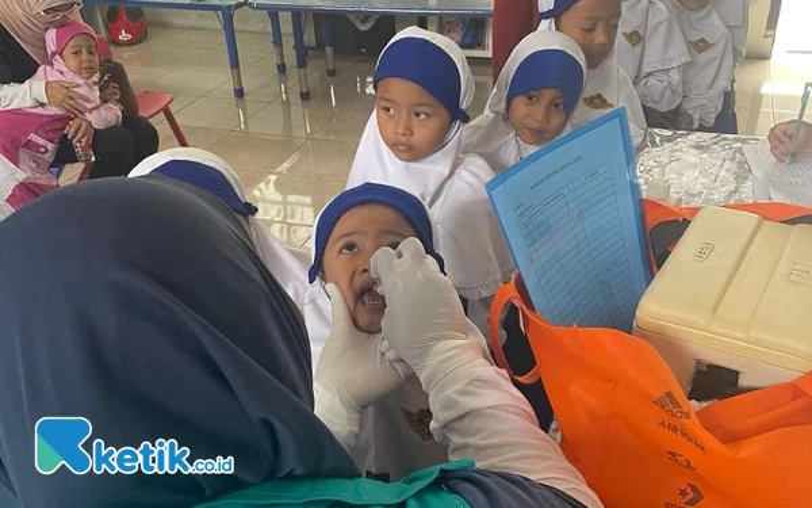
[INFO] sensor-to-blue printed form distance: 1.44m
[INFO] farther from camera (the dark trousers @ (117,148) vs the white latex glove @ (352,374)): the dark trousers
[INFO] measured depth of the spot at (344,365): 1.55m
